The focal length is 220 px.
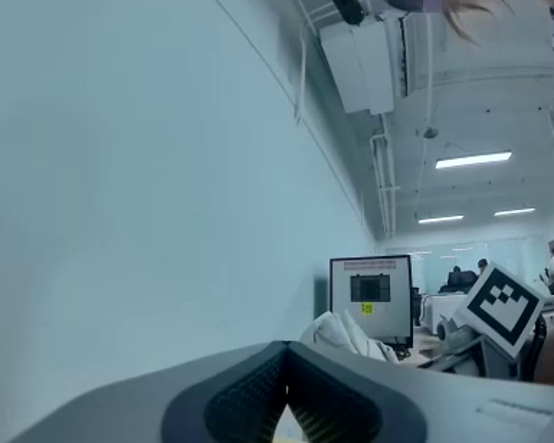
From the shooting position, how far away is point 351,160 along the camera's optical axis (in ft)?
11.449

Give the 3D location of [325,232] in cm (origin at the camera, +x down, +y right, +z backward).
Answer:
(7.6, 34.9, -152.0)

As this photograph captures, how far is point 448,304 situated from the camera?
1.080 m

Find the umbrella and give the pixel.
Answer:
[341,332]

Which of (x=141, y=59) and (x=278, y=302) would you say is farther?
(x=278, y=302)

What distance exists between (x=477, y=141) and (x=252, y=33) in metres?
4.489

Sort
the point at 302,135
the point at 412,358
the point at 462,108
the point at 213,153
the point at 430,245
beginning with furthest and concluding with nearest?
the point at 430,245 → the point at 462,108 → the point at 302,135 → the point at 412,358 → the point at 213,153

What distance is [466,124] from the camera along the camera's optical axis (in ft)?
9.182

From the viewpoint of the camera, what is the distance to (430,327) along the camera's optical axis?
3.649 ft

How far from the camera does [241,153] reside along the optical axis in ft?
2.437

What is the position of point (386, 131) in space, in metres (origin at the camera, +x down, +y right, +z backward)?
(-1.097, 1.299, -2.340)

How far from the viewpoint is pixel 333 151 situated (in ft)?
7.032

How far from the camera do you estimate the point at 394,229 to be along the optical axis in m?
5.669

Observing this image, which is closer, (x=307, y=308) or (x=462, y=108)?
(x=307, y=308)

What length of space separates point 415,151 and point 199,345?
450.7 cm

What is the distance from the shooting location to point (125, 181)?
0.388 meters

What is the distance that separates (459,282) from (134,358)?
2.663 meters

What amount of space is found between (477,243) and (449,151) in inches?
125.69
